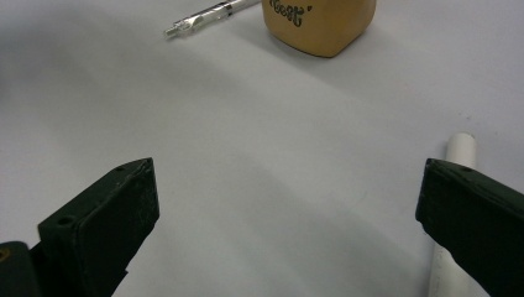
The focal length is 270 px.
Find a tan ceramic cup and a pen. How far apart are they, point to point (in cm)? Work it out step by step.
Tan ceramic cup: at (316, 25), depth ≈ 17.7 cm
Pen: at (185, 26), depth ≈ 23.9 cm
Gap across the image ≈ 10.8 cm
Depth gap = 23.9 − 17.7 = 6.2 cm
Straight-line distance = √(gap across the image² + depth gap²) = √(10.8² + 6.2²) = 12.5 cm
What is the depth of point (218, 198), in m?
0.15
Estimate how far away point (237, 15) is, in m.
0.25
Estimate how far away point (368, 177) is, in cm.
14.4
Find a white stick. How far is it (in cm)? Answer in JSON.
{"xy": [450, 280], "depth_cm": 11.3}
